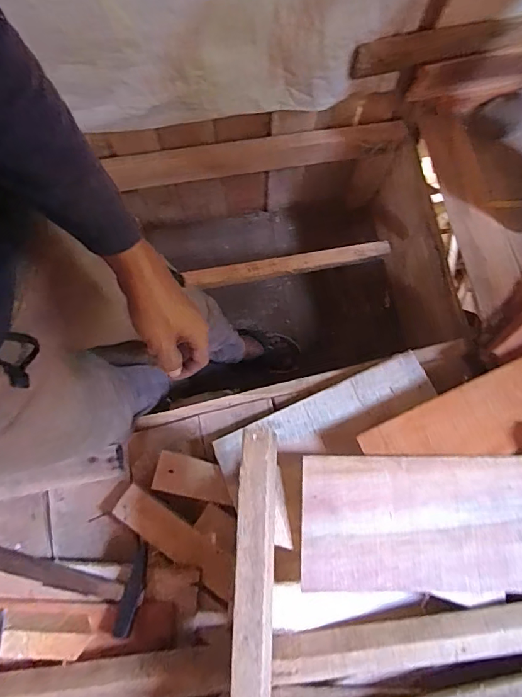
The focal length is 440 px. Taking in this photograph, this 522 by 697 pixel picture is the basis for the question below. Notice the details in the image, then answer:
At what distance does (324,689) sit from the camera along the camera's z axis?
65.0 cm

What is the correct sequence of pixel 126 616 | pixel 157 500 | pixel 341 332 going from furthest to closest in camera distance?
pixel 341 332 > pixel 157 500 > pixel 126 616

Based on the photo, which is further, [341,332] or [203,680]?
[341,332]

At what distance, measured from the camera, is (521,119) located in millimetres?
834

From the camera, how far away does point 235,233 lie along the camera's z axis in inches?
53.07

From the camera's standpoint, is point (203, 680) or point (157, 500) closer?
point (203, 680)

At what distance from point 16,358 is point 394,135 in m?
0.867

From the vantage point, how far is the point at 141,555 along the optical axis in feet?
2.481

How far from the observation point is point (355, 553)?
648mm

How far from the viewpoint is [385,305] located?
120.9cm

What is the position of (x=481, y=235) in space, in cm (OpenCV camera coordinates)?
(46.2, -23.7, 85.3)

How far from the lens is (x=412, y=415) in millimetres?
699

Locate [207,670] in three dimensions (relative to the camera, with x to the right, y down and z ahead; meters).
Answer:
(-0.063, 0.432, 0.671)

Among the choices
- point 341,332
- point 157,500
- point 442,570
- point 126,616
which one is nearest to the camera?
point 442,570

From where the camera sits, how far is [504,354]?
2.371 feet

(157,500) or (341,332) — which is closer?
(157,500)

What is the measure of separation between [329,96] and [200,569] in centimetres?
86.6

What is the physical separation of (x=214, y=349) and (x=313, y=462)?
461 mm

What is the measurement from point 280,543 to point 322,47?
780mm

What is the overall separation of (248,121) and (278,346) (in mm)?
595

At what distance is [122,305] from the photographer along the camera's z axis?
621 mm

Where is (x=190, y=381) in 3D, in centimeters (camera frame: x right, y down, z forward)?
(-17.7, 7.7, 124.9)

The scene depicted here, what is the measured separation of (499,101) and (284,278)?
71.7 centimetres
